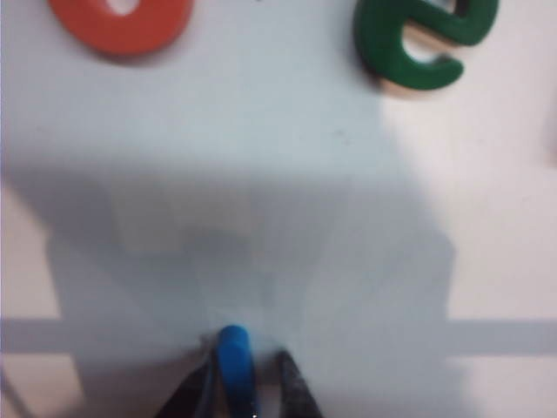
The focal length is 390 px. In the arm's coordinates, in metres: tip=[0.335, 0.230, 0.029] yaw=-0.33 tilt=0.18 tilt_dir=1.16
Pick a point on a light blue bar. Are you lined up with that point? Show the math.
Light blue bar: pixel (234, 357)
Spot straight below the gripper: (246, 361)
Offset right in the image ≈ -0.001 m
Offset up in the image ≈ 0.012 m
Image right, in the arm's axes = (cos(yaw), sin(yaw)) = (cos(-0.33), sin(-0.33)) = (0.946, -0.324)
Image up, in the arm's axes = (-sin(yaw), cos(yaw)) = (0.324, 0.946)
Move = offset right × image right + offset up × image up = -0.001 × (0.946, -0.324) + 0.012 × (0.324, 0.946) = (0.003, 0.012) m
Target = tip + move = (0.335, 0.230) + (0.003, 0.012) = (0.338, 0.242) m
Distance to move = √(0.003² + 0.012²) = 0.012 m
Lined up (within 0.02 m)? 0.012 < 0.02, so yes
